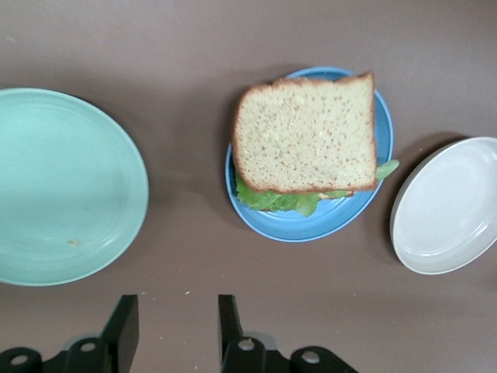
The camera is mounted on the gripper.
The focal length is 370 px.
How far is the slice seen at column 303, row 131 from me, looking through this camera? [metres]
0.351 metres.
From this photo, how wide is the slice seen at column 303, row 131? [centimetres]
13.8 centimetres.
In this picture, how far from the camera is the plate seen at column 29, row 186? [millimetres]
355 millimetres.
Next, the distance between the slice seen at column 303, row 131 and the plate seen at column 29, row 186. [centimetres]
27.0 centimetres.
